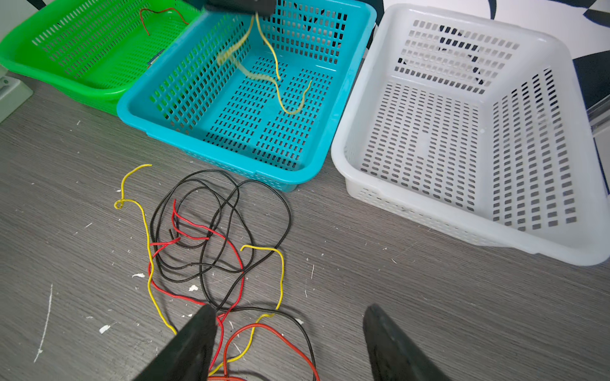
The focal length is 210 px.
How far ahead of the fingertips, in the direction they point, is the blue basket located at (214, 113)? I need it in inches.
The fingertips would draw level with the blue basket located at (214, 113) after a forward move of 13.3 in.

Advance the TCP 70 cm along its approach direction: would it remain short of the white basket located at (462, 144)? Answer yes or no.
no

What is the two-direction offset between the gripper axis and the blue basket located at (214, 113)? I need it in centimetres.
To line the gripper up with the blue basket located at (214, 113) in its own frame, it should move 14.5 cm left and 3.5 cm up.

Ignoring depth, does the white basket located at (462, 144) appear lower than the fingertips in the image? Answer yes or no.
No.

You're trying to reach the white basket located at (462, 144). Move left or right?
To reach the white basket located at (462, 144), the hand has to go right.

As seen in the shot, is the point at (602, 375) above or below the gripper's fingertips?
In the shot, the point at (602, 375) is below the gripper's fingertips.

